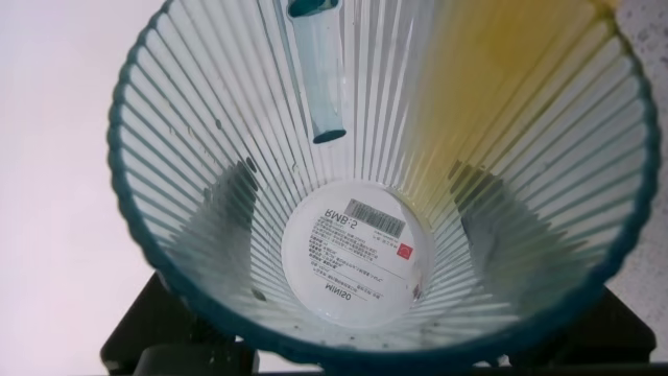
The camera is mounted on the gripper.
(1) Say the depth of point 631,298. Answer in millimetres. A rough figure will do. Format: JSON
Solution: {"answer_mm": 281}
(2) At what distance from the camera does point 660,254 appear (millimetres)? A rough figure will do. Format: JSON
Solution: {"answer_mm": 229}
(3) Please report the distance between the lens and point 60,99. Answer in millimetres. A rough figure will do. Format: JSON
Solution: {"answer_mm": 271}
